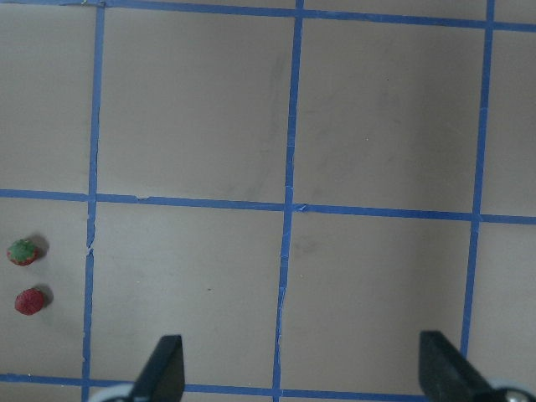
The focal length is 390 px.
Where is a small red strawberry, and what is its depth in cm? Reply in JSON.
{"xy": [30, 301], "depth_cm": 47.0}
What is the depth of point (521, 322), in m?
0.499
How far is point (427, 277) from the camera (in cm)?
49.5
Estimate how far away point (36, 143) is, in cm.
48.2
